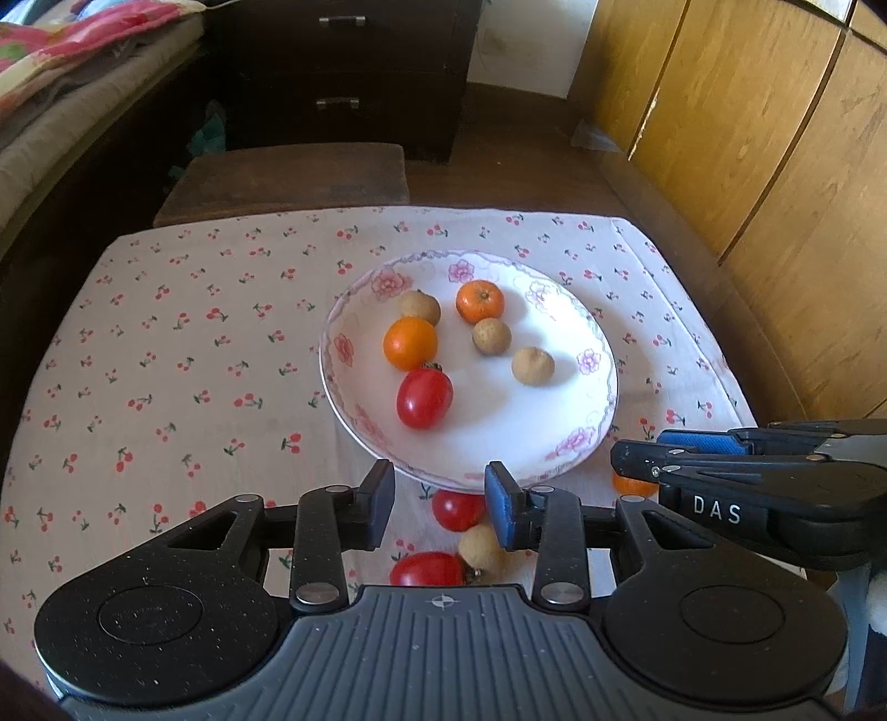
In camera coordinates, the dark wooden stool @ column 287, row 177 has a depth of 0.401 m.
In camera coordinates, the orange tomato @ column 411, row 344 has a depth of 0.249 m.
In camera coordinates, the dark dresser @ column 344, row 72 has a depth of 0.693 m.
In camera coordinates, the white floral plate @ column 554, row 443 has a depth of 0.242 m.
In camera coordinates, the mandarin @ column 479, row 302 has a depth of 0.284 m.
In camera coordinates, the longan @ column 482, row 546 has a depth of 0.191 m.
